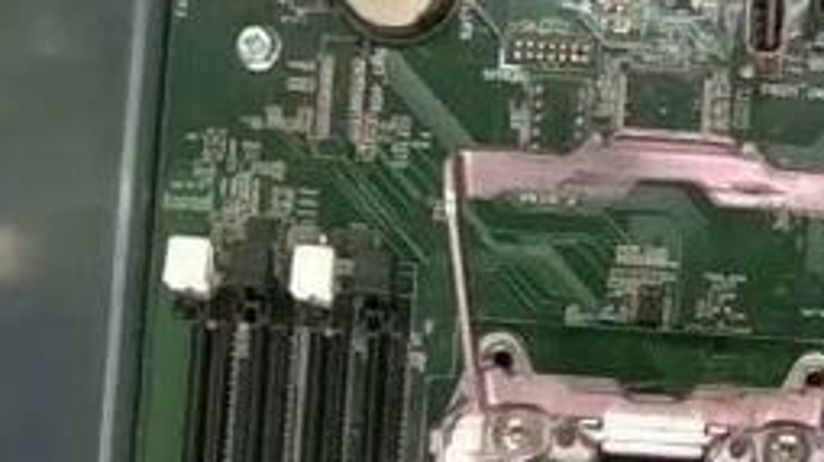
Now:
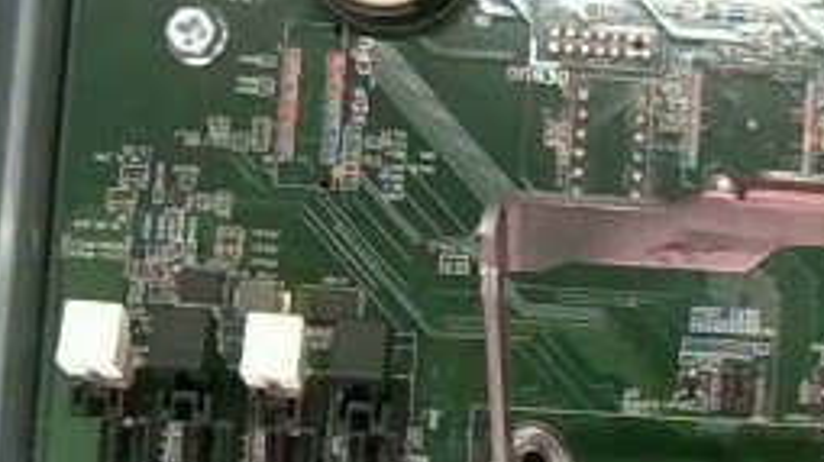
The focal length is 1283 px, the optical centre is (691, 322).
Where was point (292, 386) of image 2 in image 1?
[326, 299]
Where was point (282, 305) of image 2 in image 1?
[320, 242]
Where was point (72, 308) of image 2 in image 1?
[172, 244]
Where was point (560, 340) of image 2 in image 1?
[522, 271]
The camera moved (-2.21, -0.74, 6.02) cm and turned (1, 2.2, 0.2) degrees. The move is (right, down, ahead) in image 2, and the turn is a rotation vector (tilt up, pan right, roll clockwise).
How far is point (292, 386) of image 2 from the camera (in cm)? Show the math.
In image 1: (326, 299)
Lens distortion: small
With the camera's turn undone = (326, 299) rotated by (-1, -2.2, -0.2) degrees = (272, 323)
Disparity in y = 323 - 386 = -63 px
Pixels from centre = 323 - 322 = 1 px
Depth = (focal length * move down - pixels from centre * move ahead) / disparity = (1283 * (-0.74) - 1 * 6.02) / (-63) = (-949.42 - 6.02) / (-63) = -955.44 / (-63) = 15.2 cm
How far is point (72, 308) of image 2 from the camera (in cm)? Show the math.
In image 1: (172, 244)
Lens distortion: small
With the camera's turn undone = (172, 244) rotated by (-1, -2.2, -0.2) degrees = (114, 267)
Disparity in x = 114 - 72 = 42 px
Pixels from centre = 114 - 691 = -577 px
Depth = (focal length * move right - pixels from centre * move ahead) / disparity = (1283 * (-2.21) - (-577) * 6.02) / 42 = (-2835.43 - (-3473.54)) / 42 = 638.11 / 42 = 15.2 cm
